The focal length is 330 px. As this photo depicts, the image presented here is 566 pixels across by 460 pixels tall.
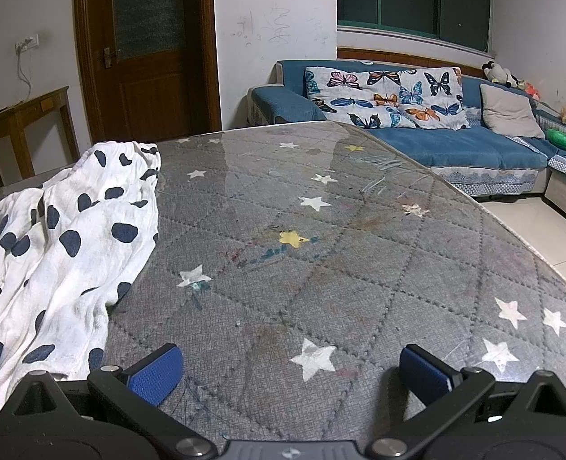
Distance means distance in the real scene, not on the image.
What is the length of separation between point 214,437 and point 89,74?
2221 mm

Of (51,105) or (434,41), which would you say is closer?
(51,105)

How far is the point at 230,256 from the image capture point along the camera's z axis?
21.5 cm

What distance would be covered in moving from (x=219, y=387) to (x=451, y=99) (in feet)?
7.79

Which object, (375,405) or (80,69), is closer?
(375,405)

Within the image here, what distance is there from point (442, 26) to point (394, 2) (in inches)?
21.99

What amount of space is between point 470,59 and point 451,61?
0.945 ft

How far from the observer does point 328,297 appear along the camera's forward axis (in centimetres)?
17.9

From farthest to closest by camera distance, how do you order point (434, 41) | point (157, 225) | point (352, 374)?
point (434, 41)
point (157, 225)
point (352, 374)

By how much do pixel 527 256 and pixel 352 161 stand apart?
8.43 inches

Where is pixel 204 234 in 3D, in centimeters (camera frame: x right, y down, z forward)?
(-5.8, 0.3, 24.0)

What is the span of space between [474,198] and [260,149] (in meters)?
1.78

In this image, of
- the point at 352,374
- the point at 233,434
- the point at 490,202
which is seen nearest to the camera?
the point at 233,434

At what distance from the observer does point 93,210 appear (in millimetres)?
225

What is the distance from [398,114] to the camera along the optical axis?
5.889 feet

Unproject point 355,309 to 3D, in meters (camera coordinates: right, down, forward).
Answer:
(0.039, 0.042, 0.170)

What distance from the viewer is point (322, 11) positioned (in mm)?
1785

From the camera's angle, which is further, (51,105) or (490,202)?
(490,202)

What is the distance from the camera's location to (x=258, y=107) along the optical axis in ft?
5.29

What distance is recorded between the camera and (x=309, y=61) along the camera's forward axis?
1.86m

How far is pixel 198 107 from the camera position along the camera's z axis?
2.15 m

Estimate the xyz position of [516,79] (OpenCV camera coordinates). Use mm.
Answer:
(1996, -1389, 2156)

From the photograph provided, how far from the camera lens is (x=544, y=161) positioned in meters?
1.66
